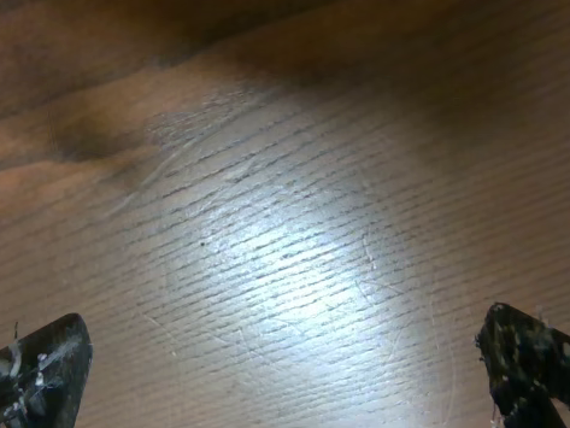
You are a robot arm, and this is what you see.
Prompt: How far is the surface at (280, 234) from where the picture was taken (cm)? Answer in a sentence.
Response: The estimated depth of the surface at (280, 234) from the camera is 13.8 centimeters.

Prompt: Is the separation between the surface at (371, 44) and the camera under 20 centimeters?
Response: yes

Prompt: The surface at (359, 318) and the surface at (280, 234): distance (cm)? Answer in a sentence.
Response: The estimated distance from the surface at (280, 234) to the surface at (359, 318) is 5.0 centimeters.

Prompt: Need depth of the surface at (211, 177) from the camera. [cm] Answer in a sentence.
Response: The image puts the surface at (211, 177) at a depth of 12.8 centimeters.

Prompt: distance camera the surface at (539, 298)
[cm] Tell me briefly.
Response: The depth at the surface at (539, 298) is 15.6 centimeters.

